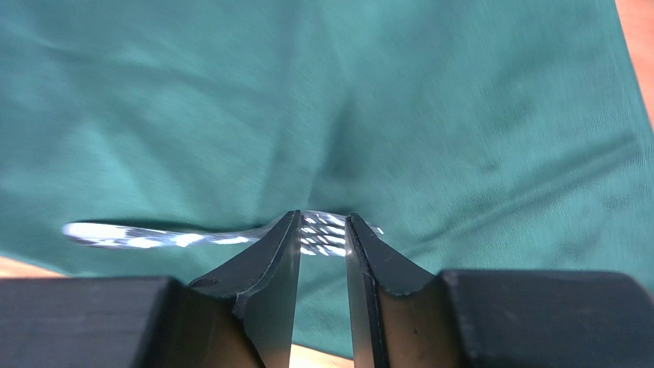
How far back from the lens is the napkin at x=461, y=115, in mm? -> 159 mm
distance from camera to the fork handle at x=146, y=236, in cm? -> 17.4 cm
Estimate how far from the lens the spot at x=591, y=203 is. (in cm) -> 17.0 cm
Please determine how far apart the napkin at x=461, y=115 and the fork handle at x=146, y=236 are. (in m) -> 0.173 m
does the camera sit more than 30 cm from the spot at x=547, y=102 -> no
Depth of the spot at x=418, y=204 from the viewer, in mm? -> 170 mm
